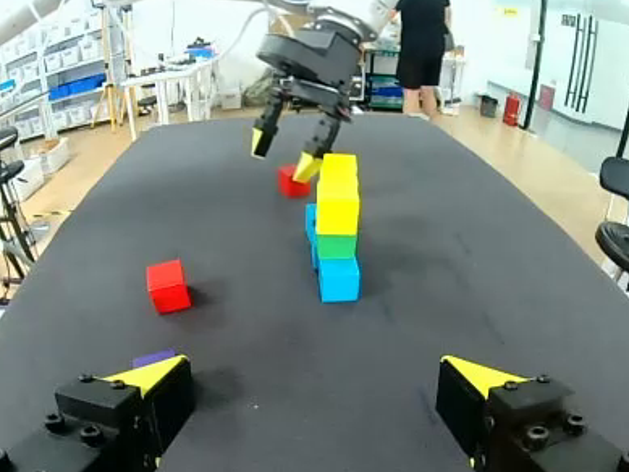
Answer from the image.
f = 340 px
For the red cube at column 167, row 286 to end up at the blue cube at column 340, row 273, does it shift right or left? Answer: right
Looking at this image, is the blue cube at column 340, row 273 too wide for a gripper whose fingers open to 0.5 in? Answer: yes
